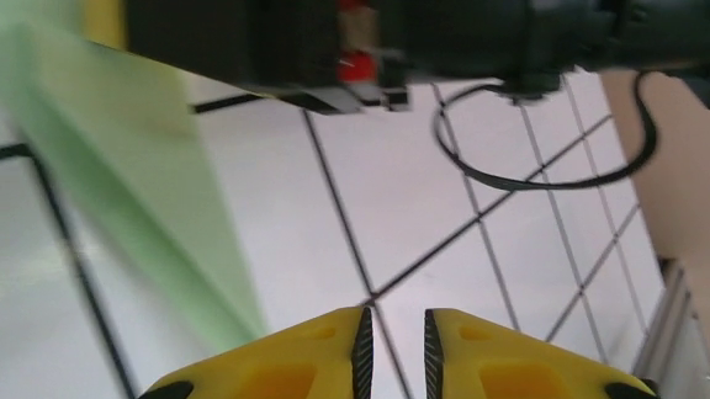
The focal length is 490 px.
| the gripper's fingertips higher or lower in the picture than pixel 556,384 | higher |
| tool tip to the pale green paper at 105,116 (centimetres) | 11.9 |
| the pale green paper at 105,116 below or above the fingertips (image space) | above |
